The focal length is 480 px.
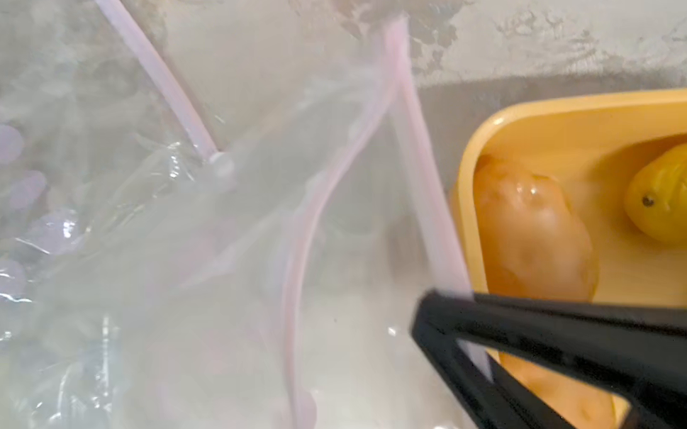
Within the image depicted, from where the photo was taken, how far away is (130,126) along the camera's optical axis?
1.017 feet

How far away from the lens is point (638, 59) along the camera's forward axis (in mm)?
384

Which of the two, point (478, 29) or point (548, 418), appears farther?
point (478, 29)

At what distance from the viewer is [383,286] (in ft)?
1.016

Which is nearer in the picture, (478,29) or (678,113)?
(678,113)

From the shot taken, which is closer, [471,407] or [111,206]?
[471,407]

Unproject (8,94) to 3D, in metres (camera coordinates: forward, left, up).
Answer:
(0.303, 0.229, 0.077)

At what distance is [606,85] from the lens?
37.3 centimetres

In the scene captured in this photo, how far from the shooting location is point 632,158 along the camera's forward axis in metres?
0.344

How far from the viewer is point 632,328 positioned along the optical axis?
124 millimetres

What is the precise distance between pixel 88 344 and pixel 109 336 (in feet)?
0.042

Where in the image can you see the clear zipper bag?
(161, 375)

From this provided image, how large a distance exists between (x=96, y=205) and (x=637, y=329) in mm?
290

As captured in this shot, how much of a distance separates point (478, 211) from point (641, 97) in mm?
114

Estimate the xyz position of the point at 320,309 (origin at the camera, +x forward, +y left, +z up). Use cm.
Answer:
(30.1, 1.6, -5.5)

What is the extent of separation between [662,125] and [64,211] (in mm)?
380

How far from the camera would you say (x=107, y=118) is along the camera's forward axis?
30.9cm

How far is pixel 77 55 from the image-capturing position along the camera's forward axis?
1.040 ft
